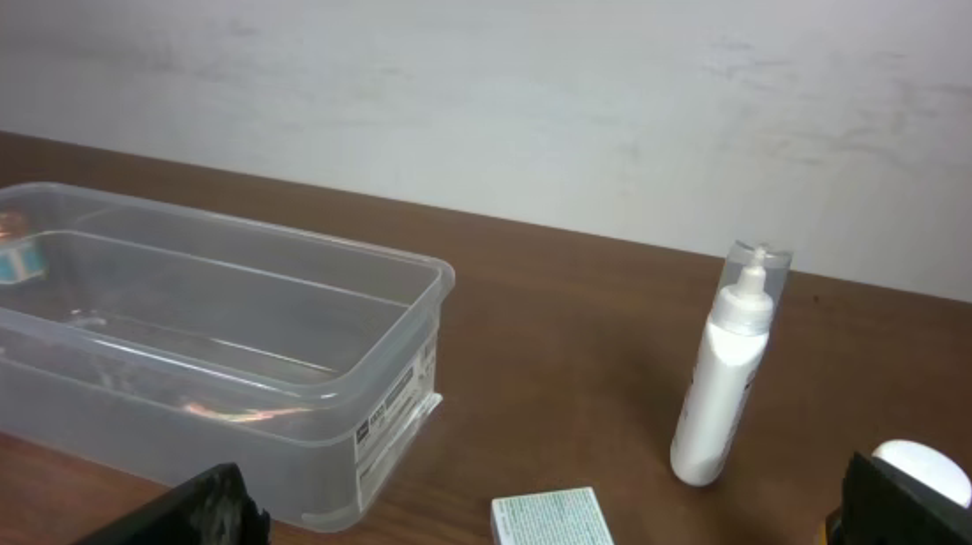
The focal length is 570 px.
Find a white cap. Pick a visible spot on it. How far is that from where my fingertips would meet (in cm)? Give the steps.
Where the fingertips would meet: pixel (522, 495), depth ~ 9.5 cm
White cap: pixel (743, 307), depth ~ 27.3 cm
Ahead = object depth - fingertip depth = 27.3 - 9.5 = 17.8 cm
Right of the fingertips ~ 10.5 cm
Down from the fingertips ~ -2.4 cm
Distance = sqrt(ahead**2 + right**2 + down**2) = sqrt(17.8**2 + 10.5**2 + (-2.4)**2) = 20.8 cm
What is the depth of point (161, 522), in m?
0.073
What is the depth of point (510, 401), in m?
0.374
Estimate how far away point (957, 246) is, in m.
0.536
